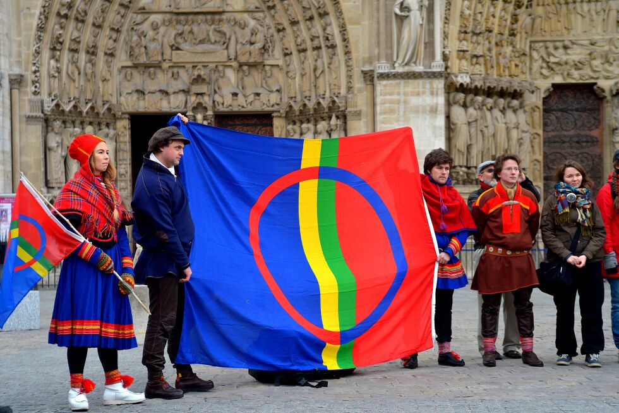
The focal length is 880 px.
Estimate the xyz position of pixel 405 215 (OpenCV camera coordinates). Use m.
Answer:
(0.85, 0.08, 7.77)

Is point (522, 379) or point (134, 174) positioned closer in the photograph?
point (522, 379)

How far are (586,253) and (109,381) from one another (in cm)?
431

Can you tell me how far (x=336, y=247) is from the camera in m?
7.50

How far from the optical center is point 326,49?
713 inches

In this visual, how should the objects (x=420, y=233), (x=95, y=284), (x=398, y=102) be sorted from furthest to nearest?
(x=398, y=102) > (x=420, y=233) > (x=95, y=284)

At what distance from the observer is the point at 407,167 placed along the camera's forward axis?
7863 millimetres

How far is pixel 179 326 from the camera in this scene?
6793 millimetres

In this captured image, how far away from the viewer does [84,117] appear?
717 inches

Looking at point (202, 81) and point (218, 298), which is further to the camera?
point (202, 81)

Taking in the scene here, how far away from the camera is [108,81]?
732 inches

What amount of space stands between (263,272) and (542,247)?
1217 centimetres

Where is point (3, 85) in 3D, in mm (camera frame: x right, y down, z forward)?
(-5977, -2356, 17141)

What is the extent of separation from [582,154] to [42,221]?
15.6 m

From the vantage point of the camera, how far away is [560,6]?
758 inches

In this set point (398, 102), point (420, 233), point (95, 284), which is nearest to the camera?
point (95, 284)

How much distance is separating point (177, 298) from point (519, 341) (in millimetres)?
3704

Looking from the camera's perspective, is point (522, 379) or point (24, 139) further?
point (24, 139)

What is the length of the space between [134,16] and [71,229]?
13.3 metres

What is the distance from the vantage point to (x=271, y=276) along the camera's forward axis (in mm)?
7117

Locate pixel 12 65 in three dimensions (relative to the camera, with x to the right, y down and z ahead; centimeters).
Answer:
(-589, -280, 1744)

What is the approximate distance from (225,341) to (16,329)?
5675 millimetres

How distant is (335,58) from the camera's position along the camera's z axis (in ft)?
59.1
